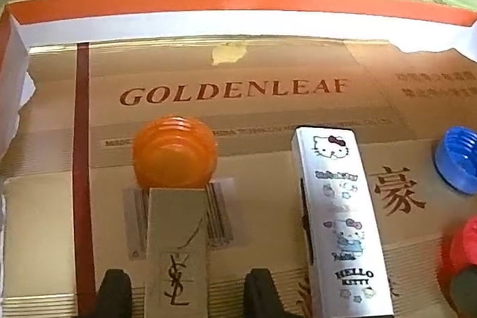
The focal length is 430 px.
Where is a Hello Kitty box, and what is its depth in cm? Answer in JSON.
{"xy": [351, 289], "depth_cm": 12.1}
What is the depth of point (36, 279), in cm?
12.9
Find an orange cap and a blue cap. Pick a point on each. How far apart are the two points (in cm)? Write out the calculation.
Orange cap: pixel (174, 148), depth: about 14.8 cm
Blue cap: pixel (466, 161), depth: about 16.7 cm
Difference in the image plane: about 13.3 cm
Depth difference = 16.7 - 14.8 = 1.9 cm
Straight-line distance = sqrt(difference in the image plane^2 + depth difference^2) = sqrt(13.3^2 + 1.9^2) = 13.4 cm
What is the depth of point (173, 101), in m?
0.187
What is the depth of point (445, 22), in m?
0.230
